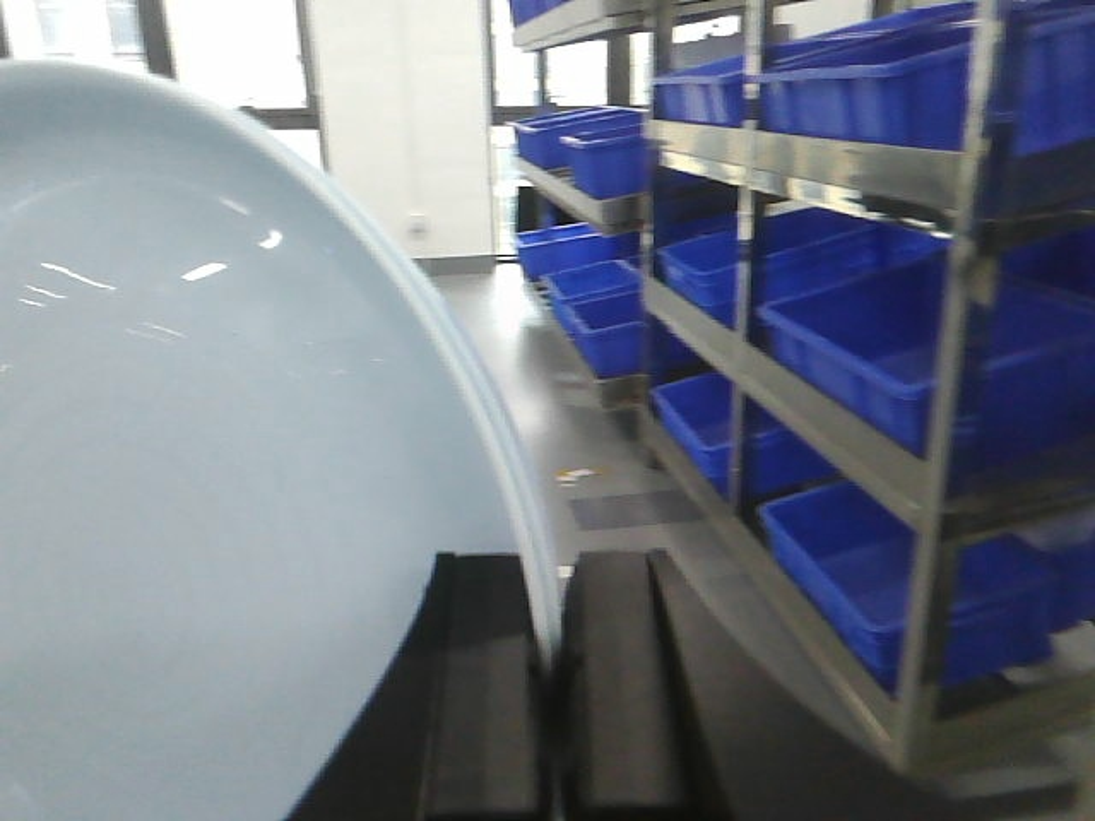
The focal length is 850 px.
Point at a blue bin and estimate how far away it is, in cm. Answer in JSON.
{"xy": [609, 161], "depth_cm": 247.8}
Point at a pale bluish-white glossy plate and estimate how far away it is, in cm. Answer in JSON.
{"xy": [252, 419], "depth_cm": 14.7}
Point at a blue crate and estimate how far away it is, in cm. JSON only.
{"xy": [846, 551], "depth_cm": 178.9}
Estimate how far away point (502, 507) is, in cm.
12.6
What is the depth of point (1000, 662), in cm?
137.5
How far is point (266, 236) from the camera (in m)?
0.144
